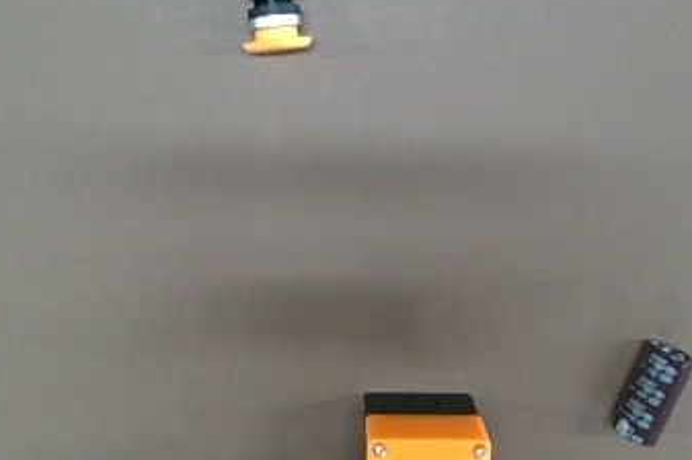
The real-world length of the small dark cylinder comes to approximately 6.6 centimetres.
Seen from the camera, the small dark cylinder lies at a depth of 49.2 centimetres.
